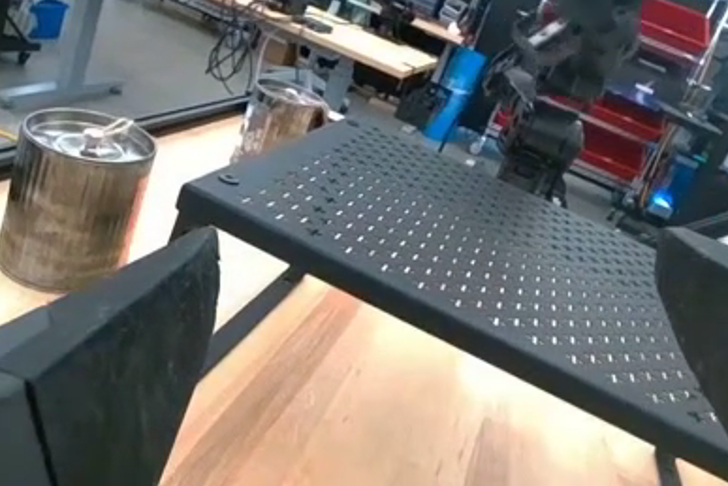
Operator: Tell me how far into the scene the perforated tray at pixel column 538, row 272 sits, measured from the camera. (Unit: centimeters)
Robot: about 28.6 centimeters
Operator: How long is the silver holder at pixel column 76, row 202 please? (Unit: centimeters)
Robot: about 11.2 centimeters
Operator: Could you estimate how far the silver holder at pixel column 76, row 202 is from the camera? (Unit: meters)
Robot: about 0.347 meters
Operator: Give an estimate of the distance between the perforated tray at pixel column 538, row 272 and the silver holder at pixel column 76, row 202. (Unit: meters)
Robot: about 0.258 meters
